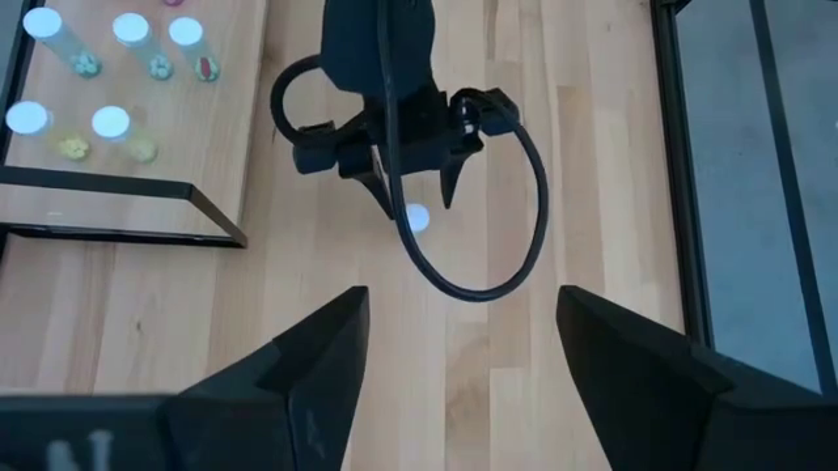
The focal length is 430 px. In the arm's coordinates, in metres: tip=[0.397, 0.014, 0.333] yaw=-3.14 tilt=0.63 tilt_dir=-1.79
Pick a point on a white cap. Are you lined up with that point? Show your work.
White cap: at (28, 115)
Going straight down, the gripper lands at: (375, 332)
Gap right in the image: about -0.276 m
Gap up in the image: about 0.155 m
Image right, in the arm's axes = (cos(yaw), sin(yaw)) = (cos(-3.14), sin(-3.14)) = (-1.000, -0.002)
Image up, in the arm's axes = (-sin(yaw), cos(yaw)) = (0.002, -1.000)
Move = gap right * image right + gap up * image up = -0.276 * (-1.000, -0.002) + 0.155 * (0.002, -1.000) = (0.276, -0.154) m
Goal = tip + move = (0.397, 0.014) + (0.276, -0.154) = (0.673, -0.140) m
Distance to move = sqrt(0.276^2 + (-0.154)^2) = 0.316 m
Lined up (within 0.02 m)? 0.316 >= 0.02, so no
